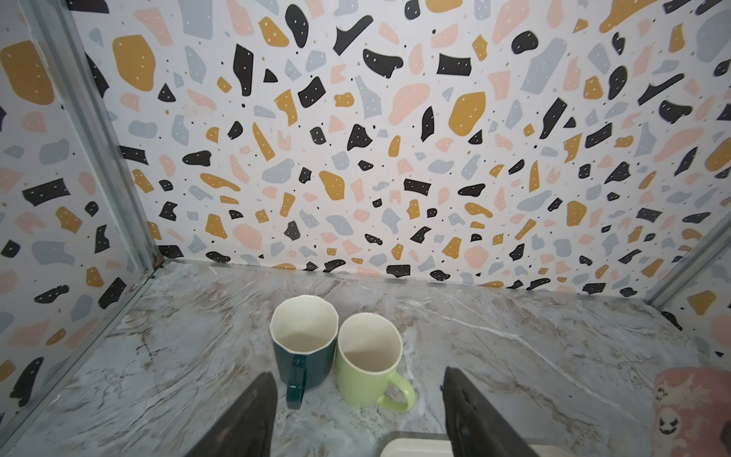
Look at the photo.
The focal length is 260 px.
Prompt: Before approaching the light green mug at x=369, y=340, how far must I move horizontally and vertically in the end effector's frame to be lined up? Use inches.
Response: Move the gripper 0.6 in right and 7.8 in down.

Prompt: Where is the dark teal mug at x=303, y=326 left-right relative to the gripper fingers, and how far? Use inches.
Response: It's 3.1 in left.

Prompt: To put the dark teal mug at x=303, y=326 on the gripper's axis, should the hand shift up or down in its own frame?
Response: For pointing at the dark teal mug at x=303, y=326, the required vertical shift in the tool frame is down.

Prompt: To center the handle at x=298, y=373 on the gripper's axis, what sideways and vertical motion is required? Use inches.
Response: The in-plane displacement from the gripper axis to the handle at x=298, y=373 amounts to 2.6 in left and 6.4 in down.

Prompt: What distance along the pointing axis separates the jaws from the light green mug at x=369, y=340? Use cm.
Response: Approx. 21.0 cm.

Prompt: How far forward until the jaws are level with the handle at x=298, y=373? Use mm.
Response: The handle at x=298, y=373: 131 mm.

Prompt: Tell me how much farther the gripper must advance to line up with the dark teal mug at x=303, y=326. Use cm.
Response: Around 21.5 cm forward.

